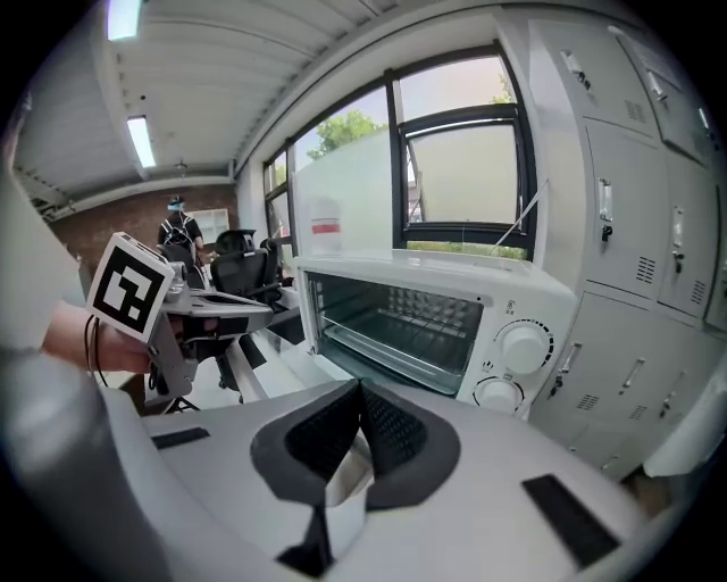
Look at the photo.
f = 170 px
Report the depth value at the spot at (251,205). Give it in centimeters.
245.4 cm

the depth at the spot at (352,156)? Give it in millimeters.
1367 mm

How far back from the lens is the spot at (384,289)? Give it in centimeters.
52.5 cm

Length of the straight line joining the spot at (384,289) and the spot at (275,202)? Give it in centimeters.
291.9 cm

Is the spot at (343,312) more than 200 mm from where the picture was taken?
yes

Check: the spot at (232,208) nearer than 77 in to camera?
no

